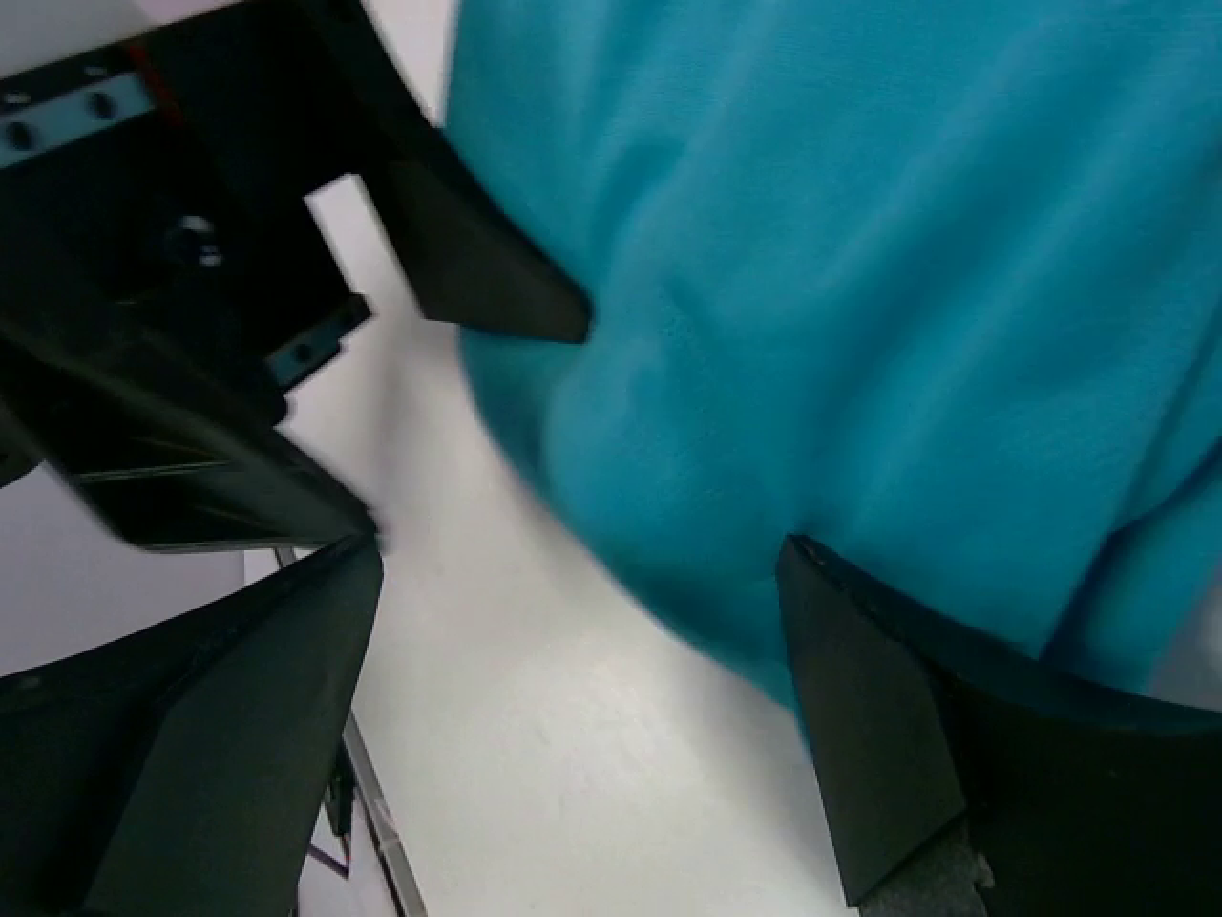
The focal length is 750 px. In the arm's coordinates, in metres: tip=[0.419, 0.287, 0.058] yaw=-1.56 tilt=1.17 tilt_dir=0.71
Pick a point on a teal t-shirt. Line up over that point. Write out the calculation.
Teal t-shirt: pixel (862, 249)
Spot straight below the gripper: (685, 539)
Gap right in the picture ≈ 0.044 m
Gap up in the picture ≈ 0.056 m
Picture right, in the arm's axes = (cos(yaw), sin(yaw)) = (cos(-1.56), sin(-1.56)) = (0.011, -1.000)
Picture up, in the arm's axes = (-sin(yaw), cos(yaw)) = (1.000, 0.011)
Move = gap right × picture right + gap up × picture up = 0.044 × (0.011, -1.000) + 0.056 × (1.000, 0.011) = (0.056, -0.043) m
Target = tip + move = (0.419, 0.287) + (0.056, -0.043) = (0.475, 0.244) m
Distance to move = √(0.056² + (-0.043)²) = 0.071 m
Already lined up (within 0.02 m)? 0.071 ≥ 0.02, so no
